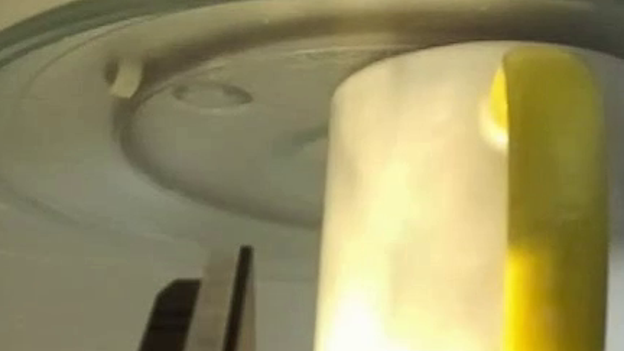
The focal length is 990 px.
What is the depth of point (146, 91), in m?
0.250
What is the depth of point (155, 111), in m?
0.262
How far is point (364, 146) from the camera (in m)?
0.214
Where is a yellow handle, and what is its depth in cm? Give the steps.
Position in the image: (556, 263)
Edge pixels: (504, 267), (608, 266)
Size in the image = √((608 − 504)² + (267 − 266)²) = 104 px
Physical size ≈ 1.7 cm
Depth = focal length × physical size / size in the image = 990 × 1.7 / 104 = 16.2 cm
